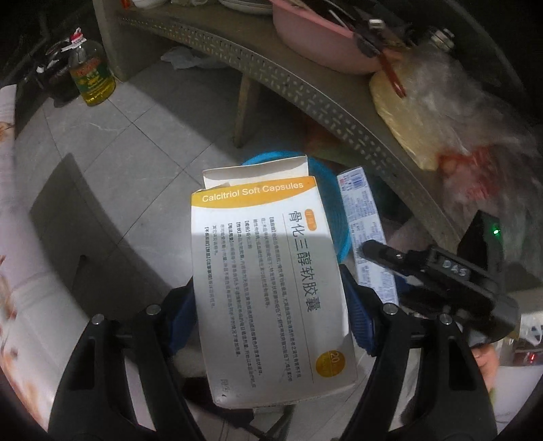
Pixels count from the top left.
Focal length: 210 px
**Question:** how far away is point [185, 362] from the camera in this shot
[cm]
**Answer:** 38.8 cm

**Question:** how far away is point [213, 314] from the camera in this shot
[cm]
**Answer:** 8.5 cm

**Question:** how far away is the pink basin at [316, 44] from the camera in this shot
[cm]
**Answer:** 23.1 cm

